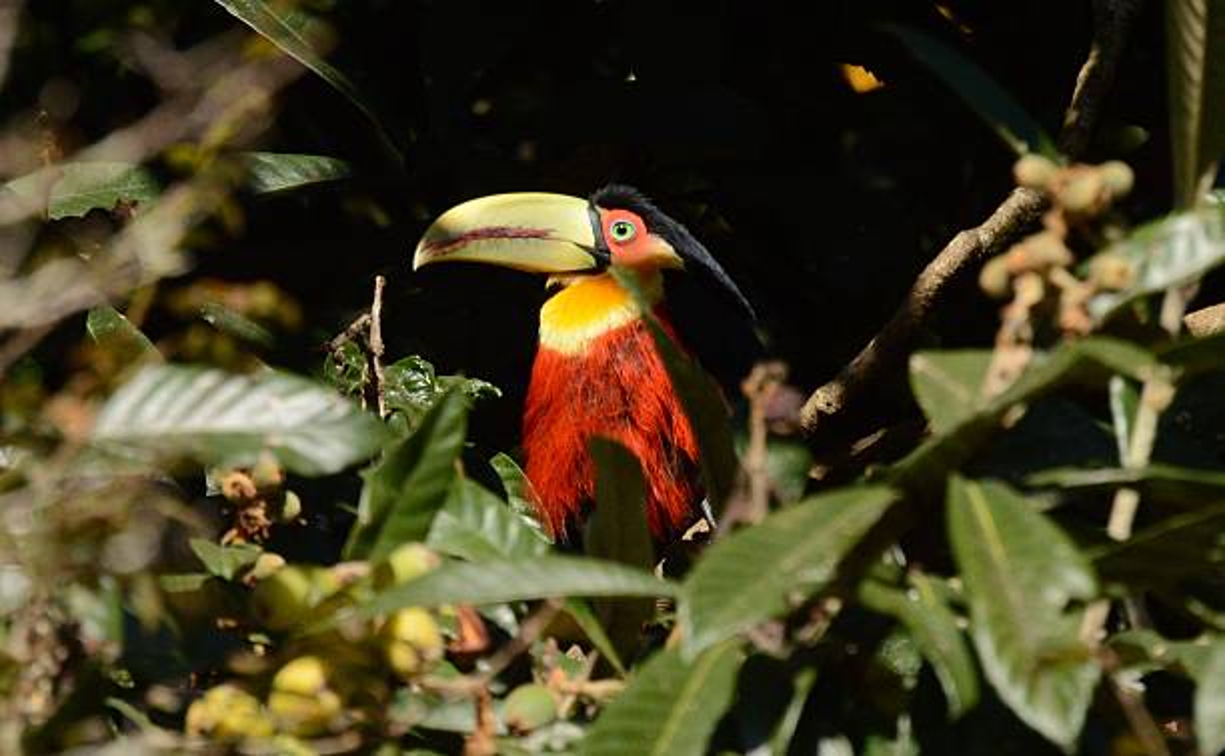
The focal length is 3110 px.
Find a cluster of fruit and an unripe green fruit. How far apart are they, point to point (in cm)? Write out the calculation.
Cluster of fruit: at (323, 651), depth ≈ 130.4 cm
Unripe green fruit: at (229, 715), depth ≈ 123.7 cm
Difference in the image plane ≈ 3.7 cm
Depth difference = 130.4 − 123.7 = 6.7 cm
Total distance = √(difference in the image plane² + depth difference²) = √(3.7² + 6.7²) = 7.7 cm
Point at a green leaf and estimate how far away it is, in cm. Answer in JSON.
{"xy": [517, 581], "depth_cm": 127.2}
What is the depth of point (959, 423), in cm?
125.4
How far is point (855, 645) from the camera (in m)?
1.310
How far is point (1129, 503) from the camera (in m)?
1.321
